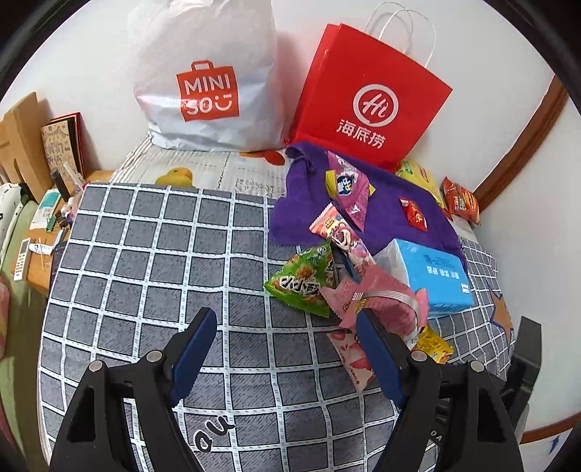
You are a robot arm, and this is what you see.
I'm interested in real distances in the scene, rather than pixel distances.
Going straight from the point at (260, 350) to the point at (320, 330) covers 0.067 metres.
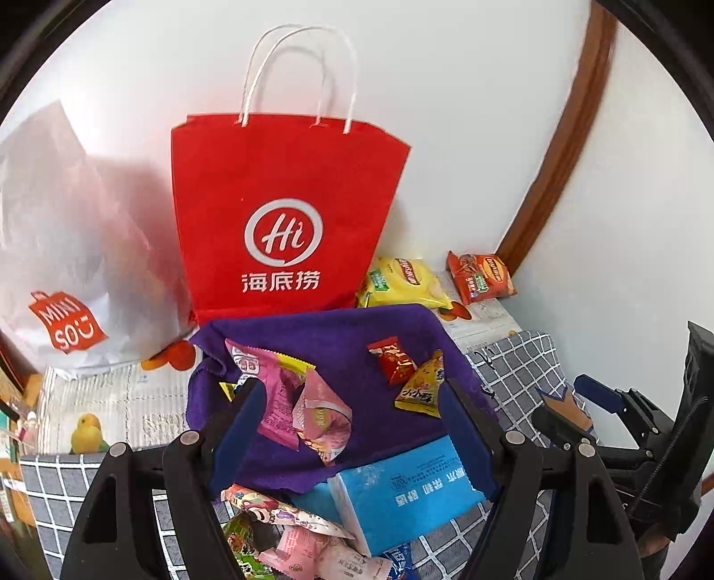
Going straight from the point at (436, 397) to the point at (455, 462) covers 0.098 metres.
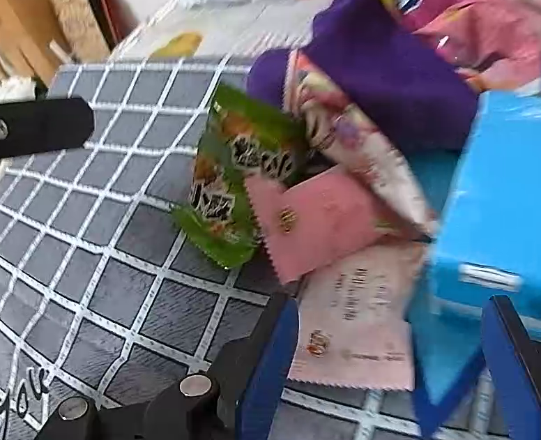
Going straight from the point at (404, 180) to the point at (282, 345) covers 0.096 metres.
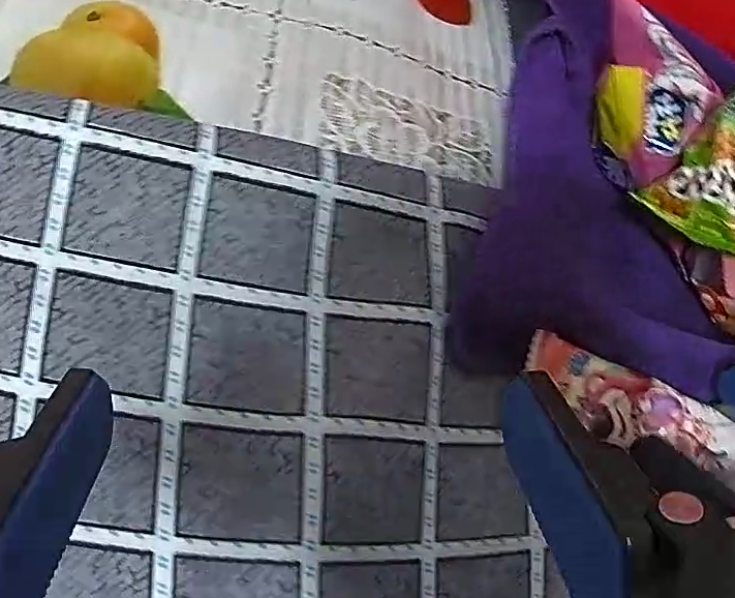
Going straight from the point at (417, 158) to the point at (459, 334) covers 0.077 metres.
